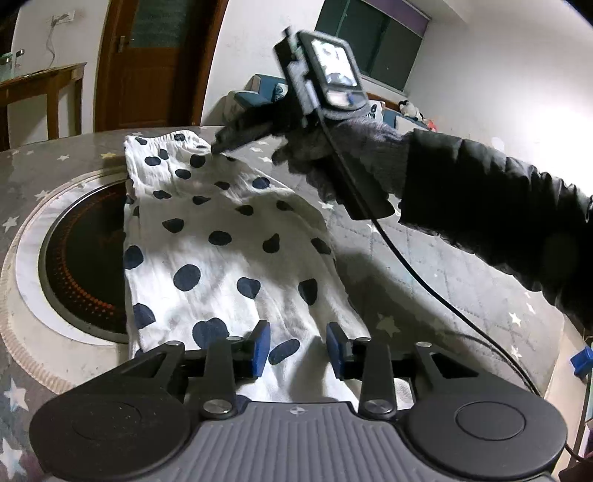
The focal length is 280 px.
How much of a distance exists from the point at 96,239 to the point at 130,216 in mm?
40

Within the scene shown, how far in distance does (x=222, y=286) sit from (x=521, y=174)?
249mm

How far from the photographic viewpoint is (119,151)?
0.33 m

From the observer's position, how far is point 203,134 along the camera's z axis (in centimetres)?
45.1

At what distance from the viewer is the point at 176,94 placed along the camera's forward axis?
1.77 meters

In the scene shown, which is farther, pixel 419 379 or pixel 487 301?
pixel 487 301

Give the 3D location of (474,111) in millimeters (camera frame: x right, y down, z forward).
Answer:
(2061, -1747, 2386)

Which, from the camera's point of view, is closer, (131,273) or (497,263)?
(131,273)

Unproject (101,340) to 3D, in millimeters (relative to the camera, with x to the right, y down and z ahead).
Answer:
(-127, 51, 140)

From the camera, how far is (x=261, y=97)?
1640 mm

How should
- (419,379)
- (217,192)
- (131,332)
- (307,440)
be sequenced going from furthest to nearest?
(217,192) → (131,332) → (419,379) → (307,440)

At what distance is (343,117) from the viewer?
199 millimetres

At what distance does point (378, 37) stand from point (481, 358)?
3.74m

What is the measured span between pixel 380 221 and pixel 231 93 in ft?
6.36

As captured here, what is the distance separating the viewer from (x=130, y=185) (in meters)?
0.25

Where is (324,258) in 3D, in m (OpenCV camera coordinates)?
(0.022, -0.002, 0.232)

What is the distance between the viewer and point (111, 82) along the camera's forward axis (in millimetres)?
1357

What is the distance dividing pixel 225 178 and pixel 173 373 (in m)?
0.27

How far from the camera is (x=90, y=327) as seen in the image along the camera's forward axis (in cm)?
14.3

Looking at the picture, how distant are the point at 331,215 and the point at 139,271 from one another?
0.742 ft

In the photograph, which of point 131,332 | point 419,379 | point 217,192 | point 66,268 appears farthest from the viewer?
point 217,192

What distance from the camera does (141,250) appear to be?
19.2 centimetres
